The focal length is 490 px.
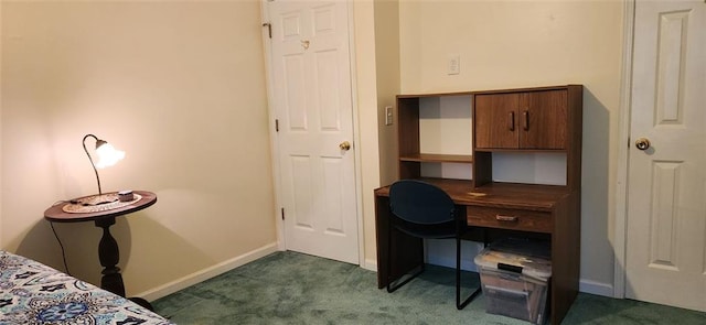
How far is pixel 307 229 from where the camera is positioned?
371cm

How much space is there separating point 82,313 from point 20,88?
5.20 feet

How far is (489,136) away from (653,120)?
82 centimetres

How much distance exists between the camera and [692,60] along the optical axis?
7.86 feet

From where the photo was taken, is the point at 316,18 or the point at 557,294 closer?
the point at 557,294

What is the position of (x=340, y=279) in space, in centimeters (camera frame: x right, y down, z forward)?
(-8, 77, 320)

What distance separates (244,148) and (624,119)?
2.45 metres

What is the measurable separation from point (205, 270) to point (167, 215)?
50 centimetres

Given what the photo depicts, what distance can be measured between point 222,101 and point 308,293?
1.44m

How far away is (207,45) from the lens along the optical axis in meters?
3.27

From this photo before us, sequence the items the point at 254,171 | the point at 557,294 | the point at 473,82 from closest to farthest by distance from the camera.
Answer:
the point at 557,294 < the point at 473,82 < the point at 254,171

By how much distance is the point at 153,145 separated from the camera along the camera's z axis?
2980mm

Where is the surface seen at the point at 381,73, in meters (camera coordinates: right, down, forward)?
(0.18, -0.58, 3.17)

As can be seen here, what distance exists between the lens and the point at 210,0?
327cm

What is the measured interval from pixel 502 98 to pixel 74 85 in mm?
2313

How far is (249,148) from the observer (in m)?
3.60

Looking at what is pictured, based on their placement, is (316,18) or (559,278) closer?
(559,278)

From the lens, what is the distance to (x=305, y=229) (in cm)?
372

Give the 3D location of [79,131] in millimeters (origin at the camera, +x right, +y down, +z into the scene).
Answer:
(-1476, -167, 2625)

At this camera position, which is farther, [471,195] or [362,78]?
[362,78]

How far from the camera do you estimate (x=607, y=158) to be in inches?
105

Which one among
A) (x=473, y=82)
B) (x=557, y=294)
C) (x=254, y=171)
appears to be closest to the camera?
(x=557, y=294)

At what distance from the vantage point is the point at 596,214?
274 centimetres
